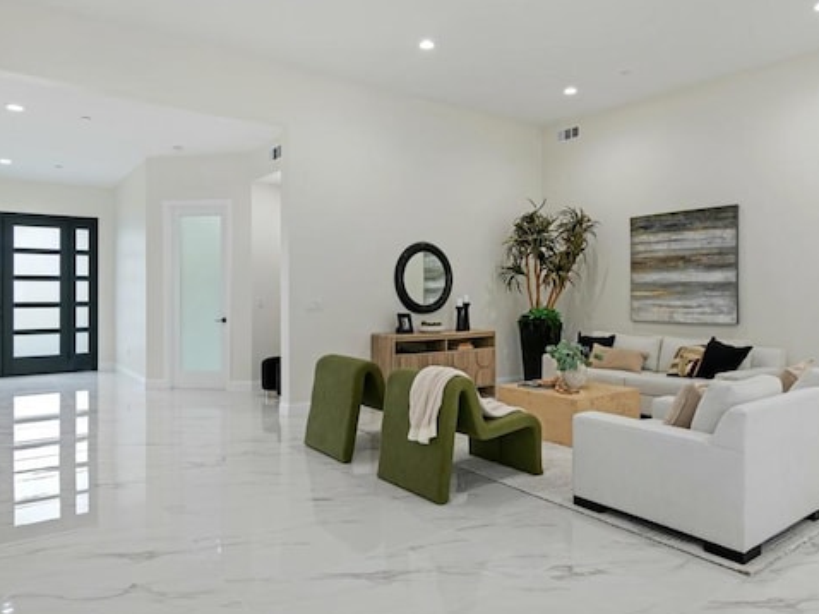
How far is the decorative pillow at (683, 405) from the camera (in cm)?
324.6
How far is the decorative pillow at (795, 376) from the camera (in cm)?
387.6
